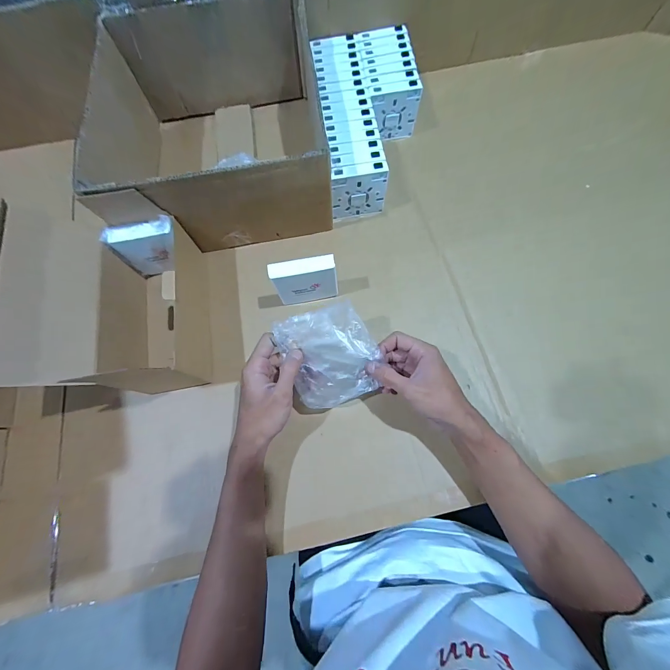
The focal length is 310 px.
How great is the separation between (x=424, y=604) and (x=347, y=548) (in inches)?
5.68

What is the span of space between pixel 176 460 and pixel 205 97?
0.619 meters

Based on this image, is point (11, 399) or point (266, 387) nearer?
point (266, 387)

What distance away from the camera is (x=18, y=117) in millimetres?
632

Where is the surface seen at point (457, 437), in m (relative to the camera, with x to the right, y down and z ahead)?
(0.136, 0.114, 0.342)

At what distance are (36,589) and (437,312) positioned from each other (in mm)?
628

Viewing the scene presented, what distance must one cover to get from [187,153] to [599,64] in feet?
2.813

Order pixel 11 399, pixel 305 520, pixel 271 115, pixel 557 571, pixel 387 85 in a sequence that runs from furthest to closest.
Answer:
pixel 271 115
pixel 387 85
pixel 11 399
pixel 305 520
pixel 557 571

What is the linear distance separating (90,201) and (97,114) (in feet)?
0.462

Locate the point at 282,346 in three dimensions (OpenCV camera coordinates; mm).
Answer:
(-62, 14, 364)

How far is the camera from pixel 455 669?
21.7 cm

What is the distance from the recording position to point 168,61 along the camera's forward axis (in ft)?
1.653

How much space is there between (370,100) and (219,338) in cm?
44.0

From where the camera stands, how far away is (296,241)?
51.9cm

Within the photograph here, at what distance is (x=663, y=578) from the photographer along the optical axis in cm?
96.7

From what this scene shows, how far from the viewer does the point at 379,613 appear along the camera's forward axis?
0.302m

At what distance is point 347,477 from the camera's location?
15.67 inches

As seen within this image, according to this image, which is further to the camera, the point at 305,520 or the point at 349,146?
the point at 349,146

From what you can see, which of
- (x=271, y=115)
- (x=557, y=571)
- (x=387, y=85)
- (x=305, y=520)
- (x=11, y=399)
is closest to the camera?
(x=557, y=571)

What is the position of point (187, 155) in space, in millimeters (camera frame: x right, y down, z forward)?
(-313, -381, 652)

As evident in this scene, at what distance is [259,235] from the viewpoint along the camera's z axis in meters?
0.498

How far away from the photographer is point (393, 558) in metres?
0.371

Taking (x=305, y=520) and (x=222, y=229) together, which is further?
(x=222, y=229)
